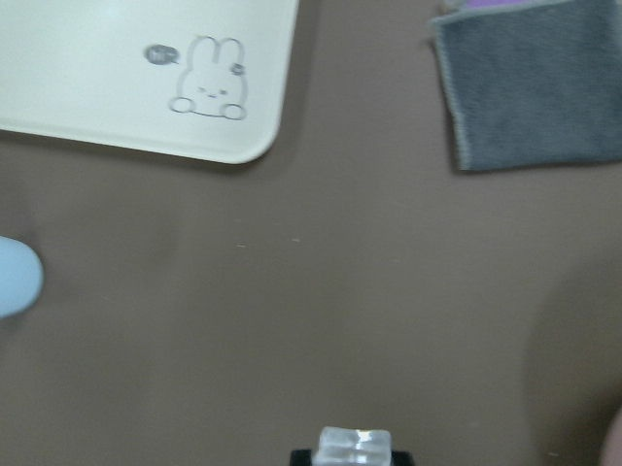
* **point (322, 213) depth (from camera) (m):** 0.33
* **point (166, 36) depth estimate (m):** 0.36
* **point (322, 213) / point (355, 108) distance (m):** 0.08
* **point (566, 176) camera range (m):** 0.32
